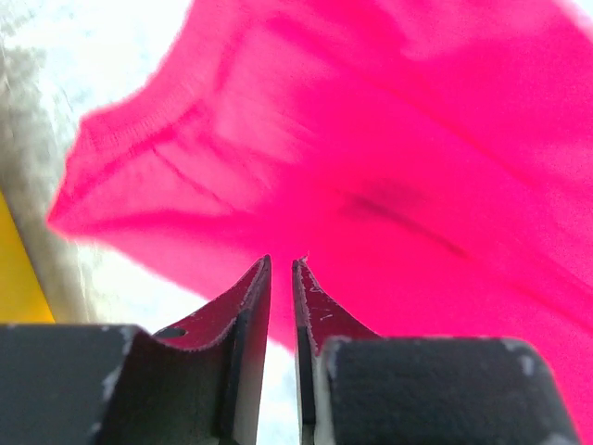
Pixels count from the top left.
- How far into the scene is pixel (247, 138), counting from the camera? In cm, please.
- 20.5 cm.
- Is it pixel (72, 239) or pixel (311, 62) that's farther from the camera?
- Pixel (72, 239).
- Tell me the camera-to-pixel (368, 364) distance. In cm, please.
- 3.2 cm.
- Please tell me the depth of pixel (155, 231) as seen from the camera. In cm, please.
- 22.2 cm.
